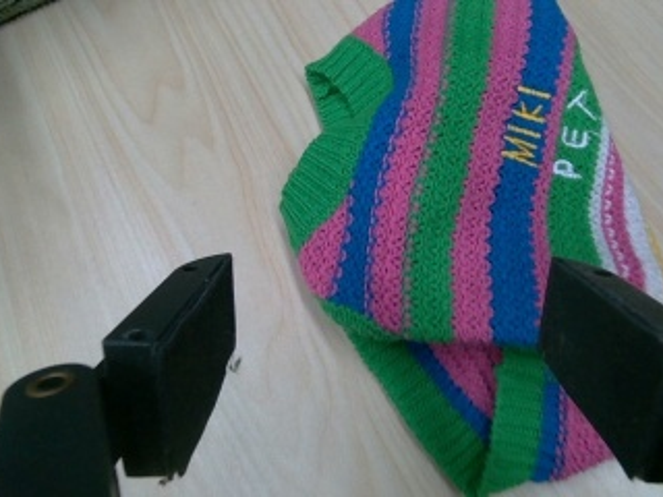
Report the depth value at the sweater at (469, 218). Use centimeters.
about 16 cm
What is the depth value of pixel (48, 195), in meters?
about 0.22 m
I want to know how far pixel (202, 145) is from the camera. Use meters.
about 0.21 m
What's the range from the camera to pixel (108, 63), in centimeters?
about 24 cm
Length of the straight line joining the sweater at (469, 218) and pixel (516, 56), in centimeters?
about 7 cm
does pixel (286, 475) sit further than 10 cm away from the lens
yes
